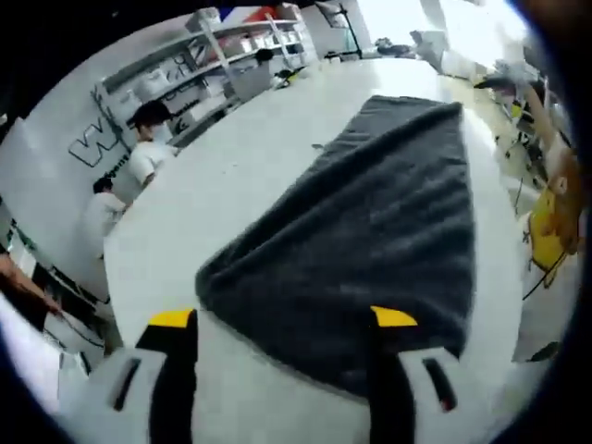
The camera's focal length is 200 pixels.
Input: Which sits further from the lens, the spot at pixel (141, 210) or the spot at pixel (199, 265)?
Output: I'd go with the spot at pixel (141, 210).
Input: In this picture, how far from the camera is the spot at pixel (246, 250)? Round it.
Output: I'd estimate 26cm.
Input: How far away from the viewer does the spot at pixel (164, 257) sit? Round it.
Output: It's roughly 34cm from the lens.
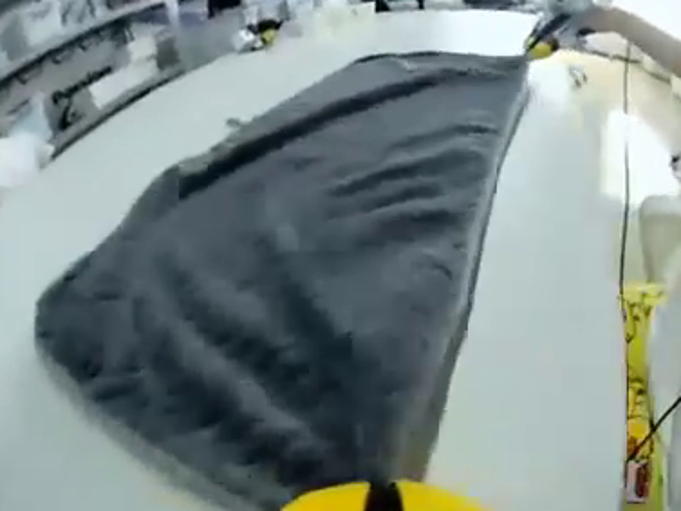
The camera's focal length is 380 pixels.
Input: Which sits further from the lens, the spot at pixel (215, 105) or the spot at pixel (271, 46)?
Output: I'd go with the spot at pixel (271, 46).
Input: In this picture, how far from the camera is the spot at pixel (297, 392)? Round it.
Output: I'd estimate 15cm.
Input: How far away from the viewer does the spot at pixel (307, 0) sit? Round it.
Output: It's roughly 377cm from the lens.
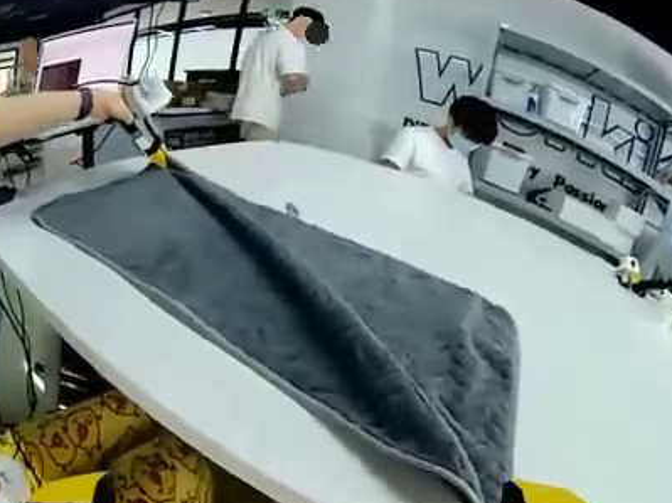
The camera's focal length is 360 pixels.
Input: Which sits further from the lens, the spot at pixel (588, 307) or the spot at pixel (368, 261)?
Output: I'd go with the spot at pixel (588, 307).
Input: In this picture, how far from the camera is the spot at pixel (96, 470)? Round it.
Output: I'd estimate 35cm.
Input: How far away from the viewer does the spot at pixel (132, 268) sit? Round it.
Output: It's roughly 33cm from the lens.
